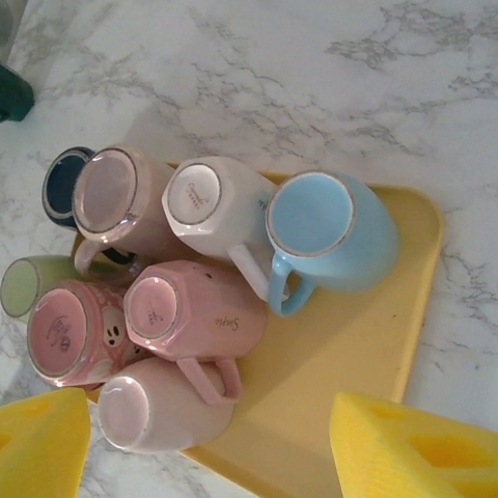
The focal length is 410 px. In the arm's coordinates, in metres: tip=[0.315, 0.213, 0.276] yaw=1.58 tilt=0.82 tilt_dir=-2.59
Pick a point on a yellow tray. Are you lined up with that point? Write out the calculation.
Yellow tray: pixel (362, 343)
Going straight down, the gripper lands at: (376, 373)
Offset right in the image ≈ -0.009 m
Offset up in the image ≈ 0.023 m
Image right, in the arm's axes = (cos(yaw), sin(yaw)) = (cos(1.58), sin(1.58)) = (-0.009, 1.000)
Image up, in the arm's axes = (-sin(yaw), cos(yaw)) = (-1.000, -0.009)
Move = offset right · image right + offset up · image up = -0.009 · (-0.009, 1.000) + 0.023 · (-1.000, -0.009) = (-0.023, -0.009) m
New position = tip + move = (0.315, 0.213) + (-0.023, -0.009) = (0.292, 0.204) m
Distance to move = √((-0.023)² + (-0.009)²) = 0.025 m
Lined up (within 0.02 m)? 0.025 ≥ 0.02, so no
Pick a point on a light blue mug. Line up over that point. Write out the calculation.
Light blue mug: pixel (331, 234)
Going straight down, the gripper lands at: (376, 373)
Offset right in the image ≈ -0.003 m
Offset up in the image ≈ 0.083 m
Image right, in the arm's axes = (cos(yaw), sin(yaw)) = (cos(1.58), sin(1.58)) = (-0.009, 1.000)
Image up, in the arm's axes = (-sin(yaw), cos(yaw)) = (-1.000, -0.009)
Move = offset right · image right + offset up · image up = -0.003 · (-0.009, 1.000) + 0.083 · (-1.000, -0.009) = (-0.083, -0.004) m
New position = tip + move = (0.315, 0.213) + (-0.083, -0.004) = (0.232, 0.209) m
Distance to move = √((-0.083)² + (-0.004)²) = 0.083 m
Lined up already (within 0.02 m)? 0.083 ≥ 0.02, so no
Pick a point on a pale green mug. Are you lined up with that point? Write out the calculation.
Pale green mug: pixel (31, 285)
Going straight down, the gripper lands at: (376, 373)
Offset right in the image ≈ -0.277 m
Offset up in the image ≈ 0.075 m
Image right, in the arm's axes = (cos(yaw), sin(yaw)) = (cos(1.58), sin(1.58)) = (-0.009, 1.000)
Image up, in the arm's axes = (-sin(yaw), cos(yaw)) = (-1.000, -0.009)
Move = offset right · image right + offset up · image up = -0.277 · (-0.009, 1.000) + 0.075 · (-1.000, -0.009) = (-0.073, -0.278) m
New position = tip + move = (0.315, 0.213) + (-0.073, -0.278) = (0.242, -0.065) m
Distance to move = √((-0.073)² + (-0.278)²) = 0.287 m
Lined up (within 0.02 m)? 0.287 ≥ 0.02, so no
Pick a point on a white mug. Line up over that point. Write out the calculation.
White mug: pixel (208, 203)
Going straight down, the gripper lands at: (376, 373)
Offset right in the image ≈ -0.085 m
Offset up in the image ≈ 0.116 m
Image right, in the arm's axes = (cos(yaw), sin(yaw)) = (cos(1.58), sin(1.58)) = (-0.009, 1.000)
Image up, in the arm's axes = (-sin(yaw), cos(yaw)) = (-1.000, -0.009)
Move = offset right · image right + offset up · image up = -0.085 · (-0.009, 1.000) + 0.116 · (-1.000, -0.009) = (-0.115, -0.086) m
New position = tip + move = (0.315, 0.213) + (-0.115, -0.086) = (0.200, 0.127) m
Distance to move = √((-0.115)² + (-0.086)²) = 0.144 m
Lined up already (within 0.02 m)? 0.144 ≥ 0.02, so no
